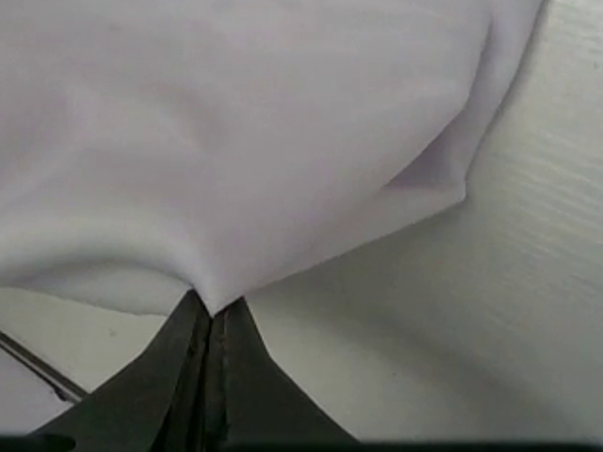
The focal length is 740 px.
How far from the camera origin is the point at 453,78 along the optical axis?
24.7cm

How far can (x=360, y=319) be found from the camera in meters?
0.29

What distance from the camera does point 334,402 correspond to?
0.30 metres

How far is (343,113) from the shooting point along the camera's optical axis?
0.24m

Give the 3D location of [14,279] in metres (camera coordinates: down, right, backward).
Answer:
(0.011, -0.061, -0.153)

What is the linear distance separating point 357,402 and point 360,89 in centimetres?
12.7

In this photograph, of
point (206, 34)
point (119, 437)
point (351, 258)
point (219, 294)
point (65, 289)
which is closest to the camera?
point (119, 437)

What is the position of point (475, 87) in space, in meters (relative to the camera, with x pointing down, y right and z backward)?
(-0.048, 0.059, -0.258)

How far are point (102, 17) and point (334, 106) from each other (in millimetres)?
97

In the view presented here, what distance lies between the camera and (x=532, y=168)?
26.0cm

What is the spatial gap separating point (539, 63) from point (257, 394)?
200mm

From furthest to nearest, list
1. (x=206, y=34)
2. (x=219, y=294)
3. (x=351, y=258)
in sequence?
(x=351, y=258), (x=206, y=34), (x=219, y=294)

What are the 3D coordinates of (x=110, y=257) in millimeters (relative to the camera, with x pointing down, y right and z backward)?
(6, -38, -143)

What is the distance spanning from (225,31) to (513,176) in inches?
4.52

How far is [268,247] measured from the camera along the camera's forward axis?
0.486ft

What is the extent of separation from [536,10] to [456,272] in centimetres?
9.5

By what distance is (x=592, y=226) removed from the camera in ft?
0.83

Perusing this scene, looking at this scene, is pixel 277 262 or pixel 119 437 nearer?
pixel 119 437

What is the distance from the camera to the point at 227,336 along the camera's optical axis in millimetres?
114

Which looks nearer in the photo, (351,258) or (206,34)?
(206,34)

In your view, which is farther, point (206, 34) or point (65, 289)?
point (206, 34)

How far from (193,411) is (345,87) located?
0.591 feet

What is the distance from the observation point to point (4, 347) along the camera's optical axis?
380 mm
